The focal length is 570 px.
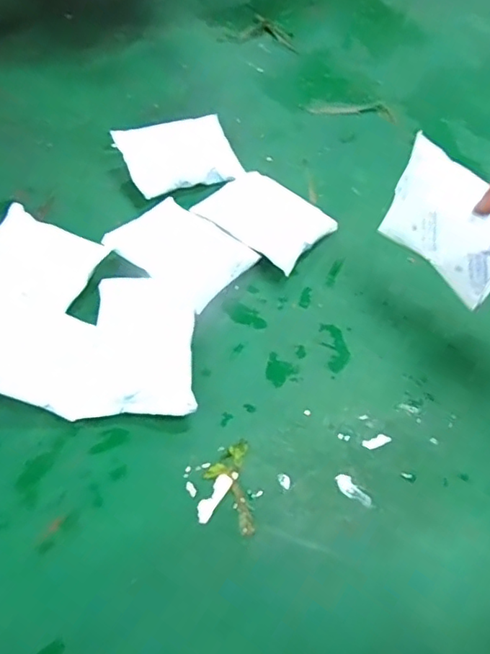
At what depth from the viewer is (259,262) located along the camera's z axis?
0.71 metres

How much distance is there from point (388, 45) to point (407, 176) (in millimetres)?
640

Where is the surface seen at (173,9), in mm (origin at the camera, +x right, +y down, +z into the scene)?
(-148, -654, 1152)

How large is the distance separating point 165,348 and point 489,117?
0.70m

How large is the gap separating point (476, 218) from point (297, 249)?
0.738 feet

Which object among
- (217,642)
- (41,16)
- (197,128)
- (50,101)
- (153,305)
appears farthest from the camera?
(41,16)

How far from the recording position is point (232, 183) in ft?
2.65

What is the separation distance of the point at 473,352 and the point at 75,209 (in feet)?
1.80

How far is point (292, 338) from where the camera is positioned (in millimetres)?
659

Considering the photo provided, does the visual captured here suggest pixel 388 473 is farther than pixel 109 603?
Yes

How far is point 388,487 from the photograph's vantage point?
551mm

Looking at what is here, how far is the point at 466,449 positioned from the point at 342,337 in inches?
6.95

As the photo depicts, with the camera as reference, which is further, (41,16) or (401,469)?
(41,16)

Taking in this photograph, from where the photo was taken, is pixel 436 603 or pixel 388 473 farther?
pixel 388 473

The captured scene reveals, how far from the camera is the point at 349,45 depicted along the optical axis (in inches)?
42.87

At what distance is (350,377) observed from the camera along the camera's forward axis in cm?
63.2

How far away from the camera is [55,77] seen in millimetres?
991

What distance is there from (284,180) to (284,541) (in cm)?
52.0

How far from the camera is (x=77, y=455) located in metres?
0.56

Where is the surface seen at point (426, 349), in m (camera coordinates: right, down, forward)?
(0.207, 0.026, 0.651)

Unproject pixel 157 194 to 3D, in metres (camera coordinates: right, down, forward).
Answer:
(-0.121, -0.184, 0.778)

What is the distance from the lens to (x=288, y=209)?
739mm

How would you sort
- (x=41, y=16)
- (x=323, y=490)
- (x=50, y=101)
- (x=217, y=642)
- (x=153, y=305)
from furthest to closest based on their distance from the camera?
(x=41, y=16)
(x=50, y=101)
(x=153, y=305)
(x=323, y=490)
(x=217, y=642)
